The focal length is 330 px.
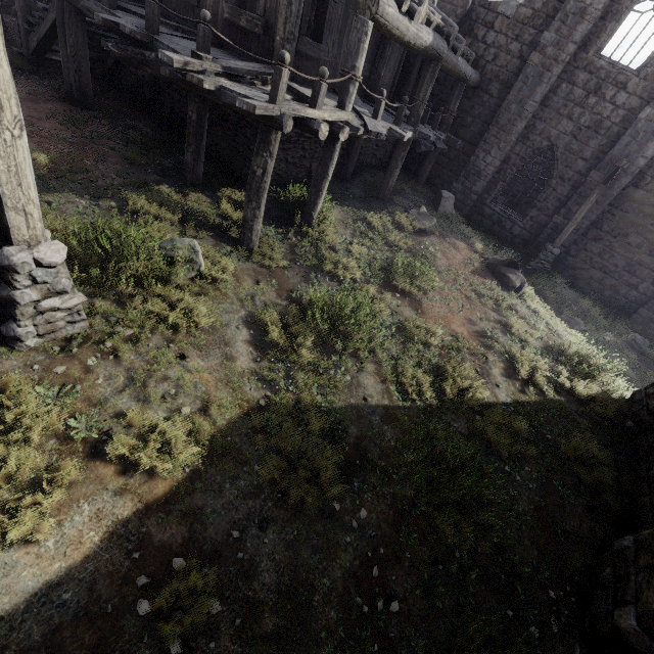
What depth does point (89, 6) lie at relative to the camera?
24.7 feet

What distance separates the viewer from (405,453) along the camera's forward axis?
5301 millimetres

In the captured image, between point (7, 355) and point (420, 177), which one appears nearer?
point (7, 355)

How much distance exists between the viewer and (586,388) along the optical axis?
7.56 m

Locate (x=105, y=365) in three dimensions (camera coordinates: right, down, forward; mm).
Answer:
(-2778, 481, 4105)

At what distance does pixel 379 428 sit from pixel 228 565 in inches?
114

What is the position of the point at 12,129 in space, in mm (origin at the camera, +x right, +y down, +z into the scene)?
(-2663, -1676, 2771)

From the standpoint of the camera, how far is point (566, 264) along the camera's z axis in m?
15.5

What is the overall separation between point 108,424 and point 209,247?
13.4ft

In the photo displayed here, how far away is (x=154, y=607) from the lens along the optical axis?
2848 millimetres

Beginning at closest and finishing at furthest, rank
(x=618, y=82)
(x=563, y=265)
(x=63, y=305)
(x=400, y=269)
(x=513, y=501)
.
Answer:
1. (x=63, y=305)
2. (x=513, y=501)
3. (x=400, y=269)
4. (x=618, y=82)
5. (x=563, y=265)

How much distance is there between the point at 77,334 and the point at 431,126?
564 inches

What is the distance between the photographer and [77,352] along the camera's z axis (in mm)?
4023

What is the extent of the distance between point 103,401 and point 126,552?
163cm

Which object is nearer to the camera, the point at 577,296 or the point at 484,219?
the point at 577,296

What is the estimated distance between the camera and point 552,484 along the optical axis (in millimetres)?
5684

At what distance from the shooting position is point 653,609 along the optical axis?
373 cm

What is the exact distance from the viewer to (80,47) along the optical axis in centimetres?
850

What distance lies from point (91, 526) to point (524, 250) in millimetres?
17957

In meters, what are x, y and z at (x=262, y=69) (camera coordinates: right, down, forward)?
(-1.52, -6.04, 7.68)

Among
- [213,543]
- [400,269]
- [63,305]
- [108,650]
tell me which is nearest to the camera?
[108,650]

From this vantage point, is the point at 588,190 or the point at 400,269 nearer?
the point at 400,269

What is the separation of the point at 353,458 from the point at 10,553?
3789 mm
